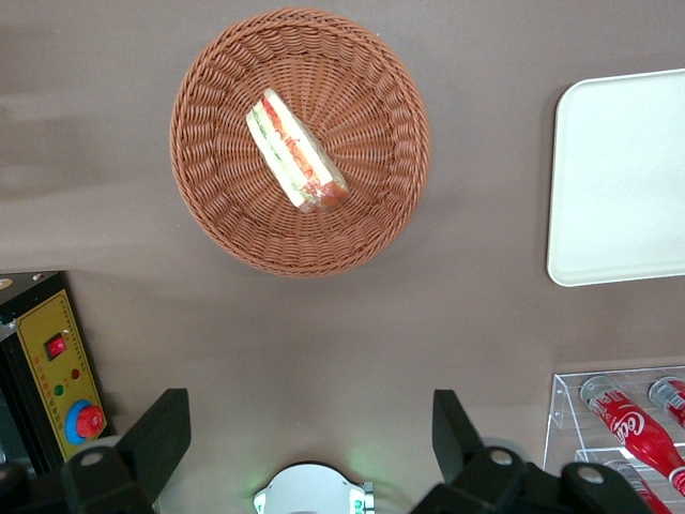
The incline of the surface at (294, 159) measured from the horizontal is 44°.
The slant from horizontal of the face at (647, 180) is 1°.
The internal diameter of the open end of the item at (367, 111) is 10.7 in.
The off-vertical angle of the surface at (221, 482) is 90°.
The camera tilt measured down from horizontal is 71°.
